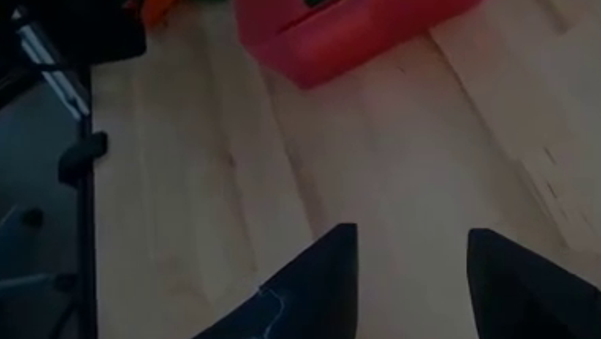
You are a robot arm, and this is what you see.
Check whether the distance from the camera to the surface at (x=328, y=238) exceeds 15 cm. Write 1 for yes and 0 for no.
0

Guess how far the surface at (x=366, y=86) is from the lens. Report lengths in centimetres.
39 cm.

What distance separates the surface at (x=366, y=86) from the surface at (x=5, y=140)? Report lengths in centimetres.
241 cm.

How far away does the surface at (x=231, y=271) sit from the point where this was shot? Report lengths in centimetres.
38 cm.

The surface at (x=328, y=238) is how far from the surface at (x=231, y=271)? Report lengths in centimetres.
29 cm.

Compare the surface at (x=5, y=140) with the surface at (x=511, y=54): which one is closer to the camera?
The surface at (x=511, y=54).

Are the camera and the surface at (x=310, y=43) more than 90 cm apart? Write 1 for yes and 0 for no.
0

